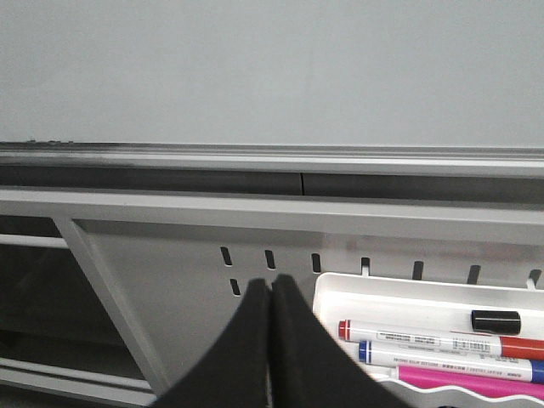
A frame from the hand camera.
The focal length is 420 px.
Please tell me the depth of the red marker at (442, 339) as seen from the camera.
about 0.302 m
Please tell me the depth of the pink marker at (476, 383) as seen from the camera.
about 0.277 m
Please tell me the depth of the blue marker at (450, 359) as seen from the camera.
about 0.291 m
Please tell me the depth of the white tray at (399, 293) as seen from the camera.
about 0.333 m
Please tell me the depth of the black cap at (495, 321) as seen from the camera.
about 0.308 m
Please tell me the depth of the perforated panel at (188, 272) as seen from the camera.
about 0.390 m
